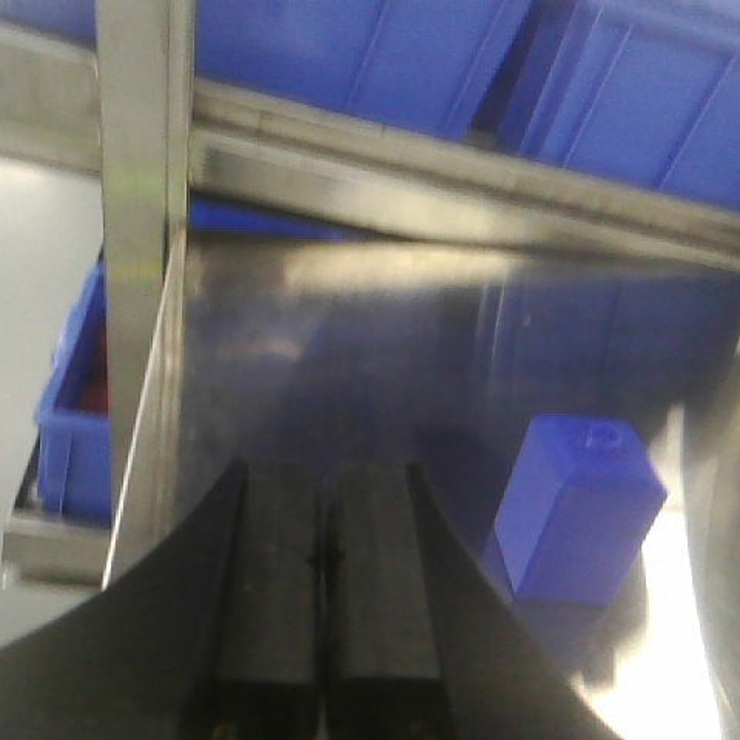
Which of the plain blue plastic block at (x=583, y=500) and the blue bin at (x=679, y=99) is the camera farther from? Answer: The blue bin.
